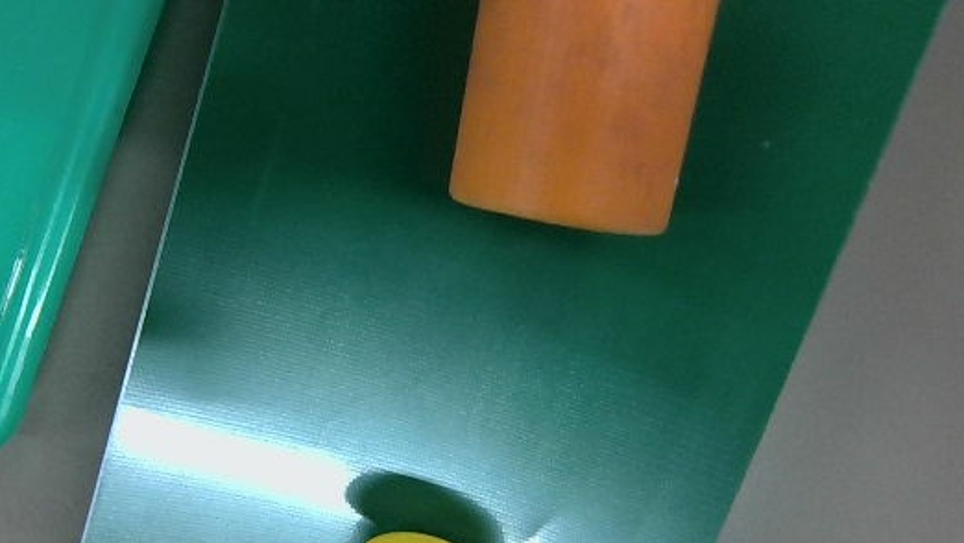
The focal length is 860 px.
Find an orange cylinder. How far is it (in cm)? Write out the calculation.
Position in the image: (599, 2)
Edge pixels: (476, 39), (700, 77)
Size in pixels = sqrt((700 - 476)^2 + (77 - 39)^2) = 227 px
Real size ≈ 4.2 cm
Distance = focal length * real size / size in pixels = 860 * 4.2 / 227 = 15.9 cm
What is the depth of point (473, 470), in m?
0.21
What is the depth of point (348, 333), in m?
0.20
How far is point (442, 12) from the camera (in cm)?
18.5
